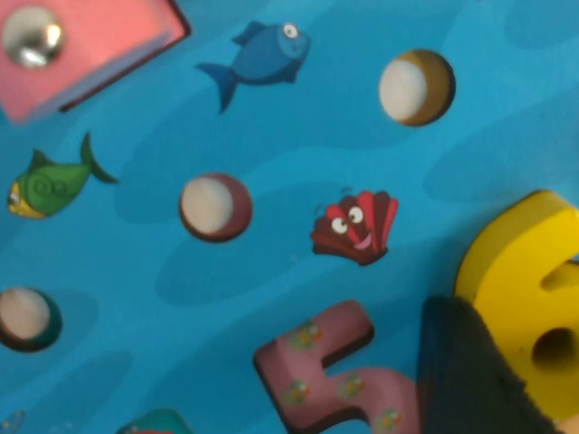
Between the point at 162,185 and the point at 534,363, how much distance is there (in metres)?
0.071

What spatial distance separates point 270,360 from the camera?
0.121 metres

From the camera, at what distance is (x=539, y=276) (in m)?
0.109

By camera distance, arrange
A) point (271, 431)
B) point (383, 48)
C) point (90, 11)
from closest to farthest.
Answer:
point (90, 11), point (383, 48), point (271, 431)

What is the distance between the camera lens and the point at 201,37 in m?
0.102

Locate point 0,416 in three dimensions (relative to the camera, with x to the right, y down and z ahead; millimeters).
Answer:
(-52, 36, 121)

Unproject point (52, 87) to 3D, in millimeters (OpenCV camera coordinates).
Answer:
(-26, -15, 75)

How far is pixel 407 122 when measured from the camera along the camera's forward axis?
0.108 m

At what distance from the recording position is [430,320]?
0.111 metres

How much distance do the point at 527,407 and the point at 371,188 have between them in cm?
4.6

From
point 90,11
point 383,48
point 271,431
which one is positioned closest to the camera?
point 90,11

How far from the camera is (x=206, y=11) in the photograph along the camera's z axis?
10.1 centimetres

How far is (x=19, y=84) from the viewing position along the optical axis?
0.076m

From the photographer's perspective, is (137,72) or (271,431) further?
(271,431)

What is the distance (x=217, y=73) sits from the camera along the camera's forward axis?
0.340 feet

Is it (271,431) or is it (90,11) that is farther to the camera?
(271,431)

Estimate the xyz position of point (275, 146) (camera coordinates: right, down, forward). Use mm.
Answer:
(-2, -12, 108)

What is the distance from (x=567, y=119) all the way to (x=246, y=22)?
5.4 centimetres

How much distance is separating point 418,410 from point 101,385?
0.058 m

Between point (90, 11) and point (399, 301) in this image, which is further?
point (399, 301)

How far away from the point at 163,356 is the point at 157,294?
0.039 ft

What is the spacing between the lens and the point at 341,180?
110mm
